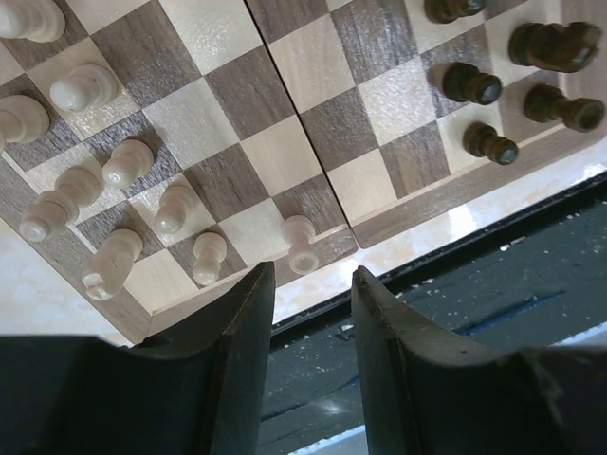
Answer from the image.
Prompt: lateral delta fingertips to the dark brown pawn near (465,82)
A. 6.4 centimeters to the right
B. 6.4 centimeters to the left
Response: A. 6.4 centimeters to the right

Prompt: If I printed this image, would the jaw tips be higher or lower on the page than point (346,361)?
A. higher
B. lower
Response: A. higher

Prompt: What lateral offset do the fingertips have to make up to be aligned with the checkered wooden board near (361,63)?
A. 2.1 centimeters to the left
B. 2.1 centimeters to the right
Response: B. 2.1 centimeters to the right

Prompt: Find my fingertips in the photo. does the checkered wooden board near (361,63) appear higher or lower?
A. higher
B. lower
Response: A. higher

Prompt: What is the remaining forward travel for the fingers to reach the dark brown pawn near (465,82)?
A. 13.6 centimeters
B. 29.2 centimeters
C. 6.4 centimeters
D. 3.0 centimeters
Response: C. 6.4 centimeters

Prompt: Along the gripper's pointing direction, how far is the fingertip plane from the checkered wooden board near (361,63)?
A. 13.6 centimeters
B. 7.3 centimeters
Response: B. 7.3 centimeters

